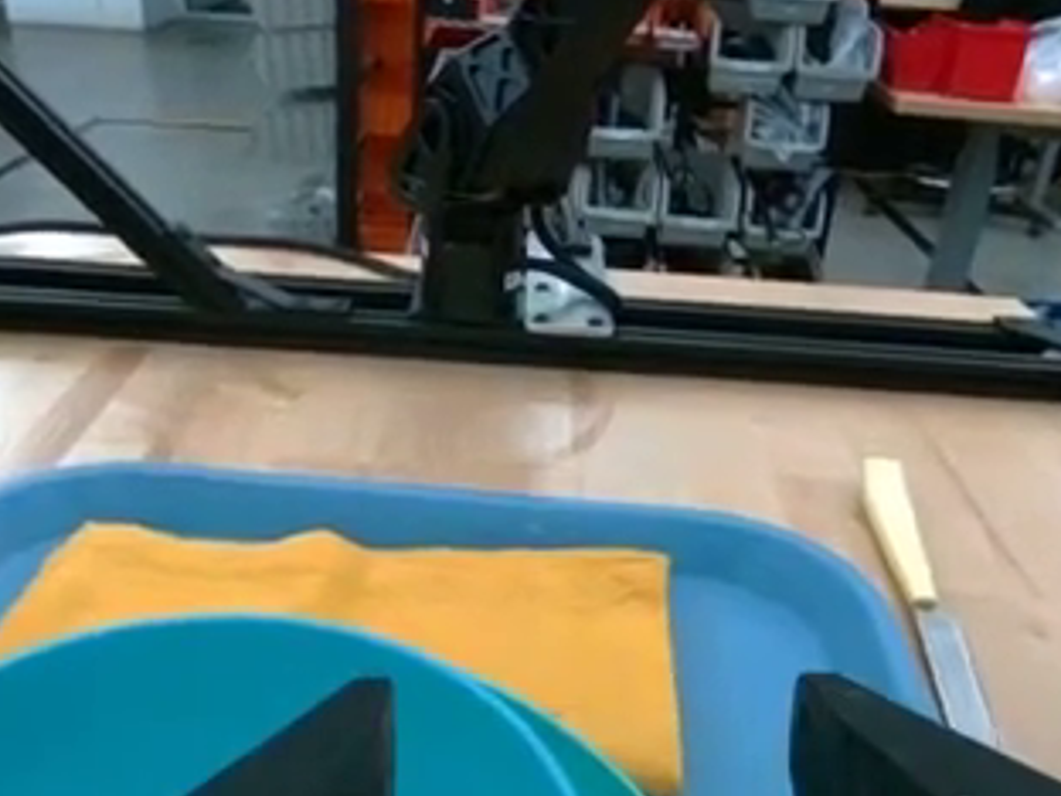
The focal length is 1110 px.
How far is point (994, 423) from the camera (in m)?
0.585
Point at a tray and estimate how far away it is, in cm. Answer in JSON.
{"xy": [777, 614], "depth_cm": 41.9}
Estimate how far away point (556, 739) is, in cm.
29.8
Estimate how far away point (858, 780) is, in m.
0.090
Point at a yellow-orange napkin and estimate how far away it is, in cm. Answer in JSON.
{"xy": [542, 620], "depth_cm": 38.7}
